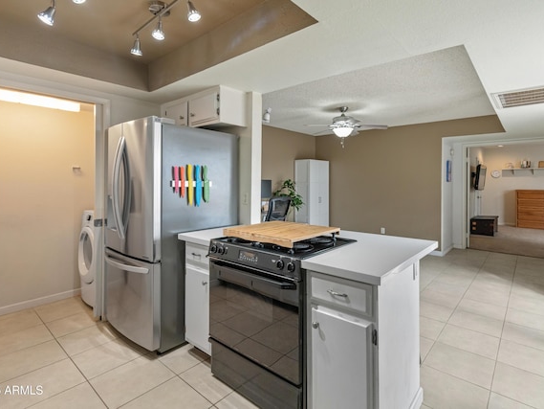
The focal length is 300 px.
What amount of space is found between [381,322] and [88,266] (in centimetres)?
321

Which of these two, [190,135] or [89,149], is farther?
[89,149]

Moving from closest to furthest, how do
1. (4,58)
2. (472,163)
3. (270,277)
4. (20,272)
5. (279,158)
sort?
(270,277)
(4,58)
(20,272)
(279,158)
(472,163)

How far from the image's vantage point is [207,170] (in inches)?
103

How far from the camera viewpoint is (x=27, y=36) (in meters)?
2.29

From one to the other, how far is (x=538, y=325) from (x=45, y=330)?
4.61 m

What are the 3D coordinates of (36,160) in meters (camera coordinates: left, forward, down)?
(2.57, 3.36, -0.48)

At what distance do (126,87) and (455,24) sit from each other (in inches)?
105

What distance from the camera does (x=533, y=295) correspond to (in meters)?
3.48

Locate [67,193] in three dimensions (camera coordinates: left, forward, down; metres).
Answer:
(2.40, 3.60, -0.12)

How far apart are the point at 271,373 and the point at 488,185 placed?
32.8ft

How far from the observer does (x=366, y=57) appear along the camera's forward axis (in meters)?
2.05

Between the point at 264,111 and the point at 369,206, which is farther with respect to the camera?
the point at 369,206

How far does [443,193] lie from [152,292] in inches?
199

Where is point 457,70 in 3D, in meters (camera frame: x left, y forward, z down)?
(-1.83, 2.91, -1.32)

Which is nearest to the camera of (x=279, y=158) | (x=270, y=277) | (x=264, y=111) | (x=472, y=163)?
(x=270, y=277)

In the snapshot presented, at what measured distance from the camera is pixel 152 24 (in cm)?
224

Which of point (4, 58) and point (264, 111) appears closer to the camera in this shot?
point (4, 58)

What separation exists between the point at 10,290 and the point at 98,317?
3.47ft

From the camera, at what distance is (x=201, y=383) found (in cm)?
205

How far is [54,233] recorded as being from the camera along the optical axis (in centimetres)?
354

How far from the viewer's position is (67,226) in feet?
11.9

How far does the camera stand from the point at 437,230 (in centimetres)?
532
